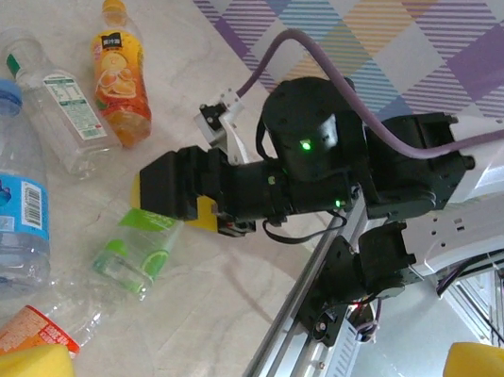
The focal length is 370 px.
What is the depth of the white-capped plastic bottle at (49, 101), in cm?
35.7
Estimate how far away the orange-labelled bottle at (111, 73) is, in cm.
41.8
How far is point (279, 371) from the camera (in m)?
0.452
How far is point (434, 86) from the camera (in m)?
0.654
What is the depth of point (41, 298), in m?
0.320
